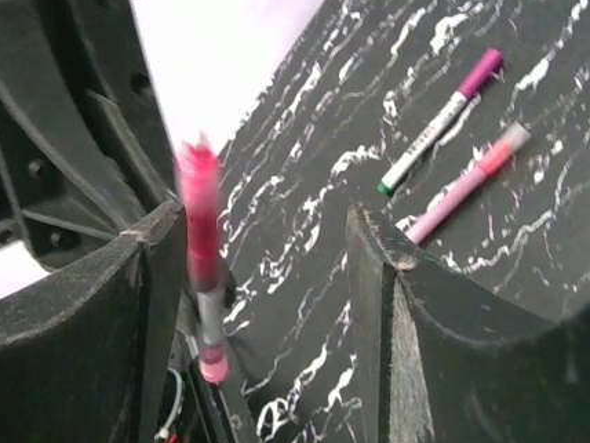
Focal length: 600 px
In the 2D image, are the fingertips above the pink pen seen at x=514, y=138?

No.

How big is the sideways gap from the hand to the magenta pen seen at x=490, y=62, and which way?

Maybe 16.1 centimetres right.

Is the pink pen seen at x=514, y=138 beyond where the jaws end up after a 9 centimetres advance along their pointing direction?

yes

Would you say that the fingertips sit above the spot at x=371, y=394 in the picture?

Yes.

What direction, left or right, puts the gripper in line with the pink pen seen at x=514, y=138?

I'm going with right.

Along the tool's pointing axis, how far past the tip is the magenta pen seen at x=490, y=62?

25.7 centimetres or so.

